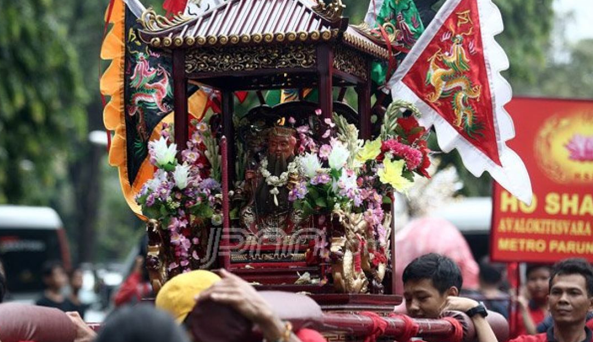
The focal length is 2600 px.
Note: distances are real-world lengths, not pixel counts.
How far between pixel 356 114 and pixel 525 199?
1.12 m

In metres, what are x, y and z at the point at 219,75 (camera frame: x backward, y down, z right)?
(-14.20, -0.52, -0.42)

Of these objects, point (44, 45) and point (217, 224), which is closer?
point (217, 224)

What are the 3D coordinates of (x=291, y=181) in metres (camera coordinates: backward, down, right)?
(-14.37, 0.06, -0.03)

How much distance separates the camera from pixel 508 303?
24657 mm

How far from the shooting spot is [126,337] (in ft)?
22.8

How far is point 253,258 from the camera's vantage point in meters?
14.3

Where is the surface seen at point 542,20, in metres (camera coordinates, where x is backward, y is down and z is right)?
(-37.69, -2.18, 3.57)

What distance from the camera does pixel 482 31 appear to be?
1548 centimetres

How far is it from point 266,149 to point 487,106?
1.40m

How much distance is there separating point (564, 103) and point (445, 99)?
21.9 feet

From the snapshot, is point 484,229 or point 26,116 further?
point 484,229

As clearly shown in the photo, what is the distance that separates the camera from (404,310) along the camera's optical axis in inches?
630

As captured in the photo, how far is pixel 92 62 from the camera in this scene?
58216 millimetres

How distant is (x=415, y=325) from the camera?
43.1 feet

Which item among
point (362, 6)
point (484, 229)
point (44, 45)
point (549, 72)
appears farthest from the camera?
point (549, 72)

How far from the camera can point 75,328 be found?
1243cm

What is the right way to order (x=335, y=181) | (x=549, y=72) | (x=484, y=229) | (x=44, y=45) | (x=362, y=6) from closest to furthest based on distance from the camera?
1. (x=335, y=181)
2. (x=362, y=6)
3. (x=44, y=45)
4. (x=484, y=229)
5. (x=549, y=72)

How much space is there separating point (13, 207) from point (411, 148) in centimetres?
3215

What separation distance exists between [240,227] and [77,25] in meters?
41.9

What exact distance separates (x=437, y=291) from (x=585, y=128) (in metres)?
7.52

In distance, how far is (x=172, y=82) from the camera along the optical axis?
16.2m
